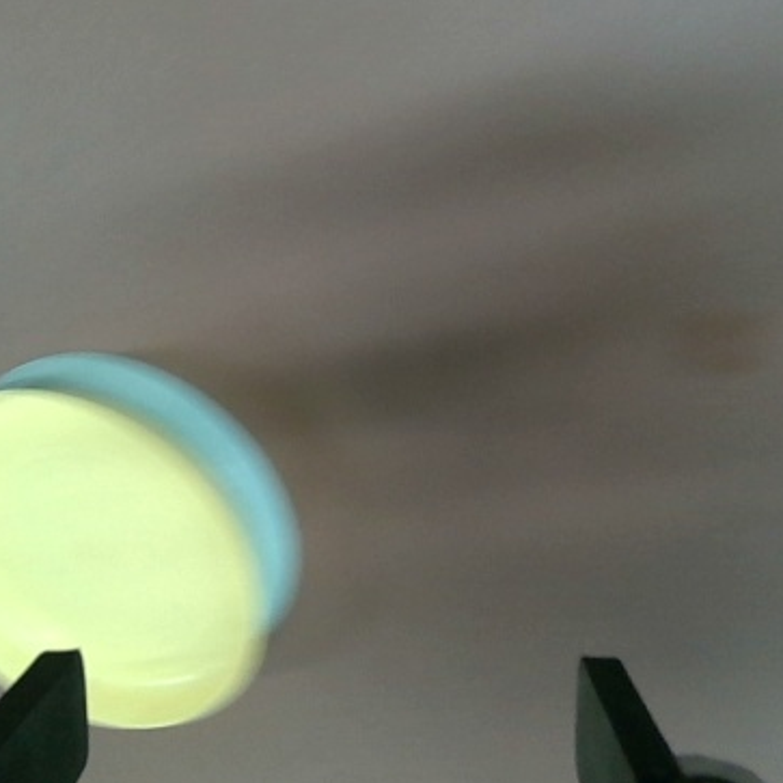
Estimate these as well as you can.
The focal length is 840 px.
Given the gripper's current pointing direction, how far ahead of the fingertips is the smooth yellow plate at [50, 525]?
Options: 0.08 metres | 0.04 metres | 0.23 metres | 0.13 metres
=> 0.23 metres
gripper has to go left to reach the smooth yellow plate?
Options: Yes | No
=> Yes
